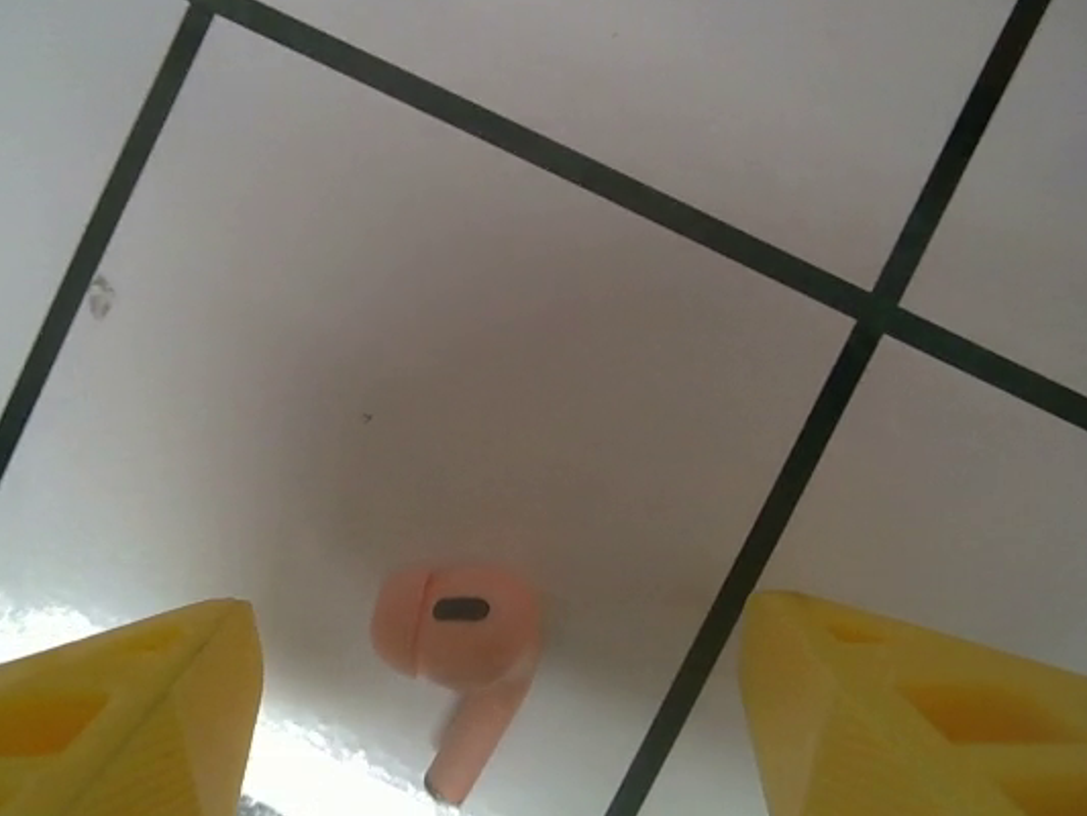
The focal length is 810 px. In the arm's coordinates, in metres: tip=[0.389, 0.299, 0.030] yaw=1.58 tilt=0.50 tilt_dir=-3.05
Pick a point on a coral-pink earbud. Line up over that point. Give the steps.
Coral-pink earbud: at (455, 627)
Going straight down, the gripper lands at: (500, 625)
Gap right in the image ≈ -0.005 m
Gap up in the image ≈ -0.001 m
Image right, in the arm's axes = (cos(yaw), sin(yaw)) = (cos(1.58), sin(1.58)) = (-0.009, 1.000)
Image up, in the arm's axes = (-sin(yaw), cos(yaw)) = (-1.000, -0.009)
Move = gap right · image right + gap up · image up = -0.005 · (-0.009, 1.000) + (-0.001) · (-1.000, -0.009) = (0.001, -0.005) m
New position = tip + move = (0.389, 0.299) + (0.001, -0.005) = (0.390, 0.294) m
Distance to move = √(0.001² + (-0.005)²) = 0.005 m
Lined up before the move (within 0.02 m)? 0.005 < 0.02, so yes
